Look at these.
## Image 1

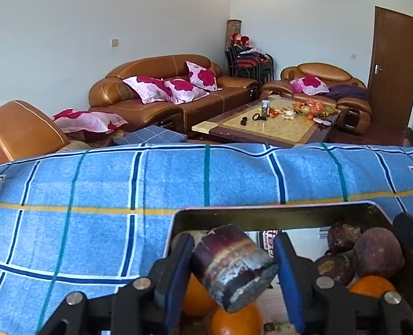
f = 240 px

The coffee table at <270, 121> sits 155 centimetres from the camera.
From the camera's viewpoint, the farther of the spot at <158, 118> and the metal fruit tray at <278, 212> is the spot at <158, 118>.
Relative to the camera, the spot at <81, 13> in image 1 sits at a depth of 172 centimetres.
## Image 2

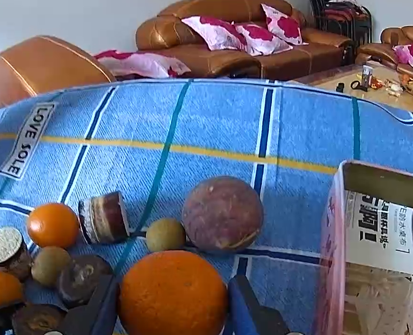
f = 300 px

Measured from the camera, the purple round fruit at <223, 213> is 16 centimetres away.
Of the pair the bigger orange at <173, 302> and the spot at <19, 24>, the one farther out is the spot at <19, 24>.
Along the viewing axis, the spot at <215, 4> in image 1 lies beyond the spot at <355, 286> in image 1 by 320 centimetres.
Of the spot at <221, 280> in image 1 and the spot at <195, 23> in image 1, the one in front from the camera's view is the spot at <221, 280> in image 1.
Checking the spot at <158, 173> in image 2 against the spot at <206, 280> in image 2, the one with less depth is the spot at <206, 280> in image 2.
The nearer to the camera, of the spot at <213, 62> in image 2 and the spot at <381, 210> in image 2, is the spot at <381, 210> in image 2.
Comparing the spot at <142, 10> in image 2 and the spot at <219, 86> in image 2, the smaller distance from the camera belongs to the spot at <219, 86> in image 2.
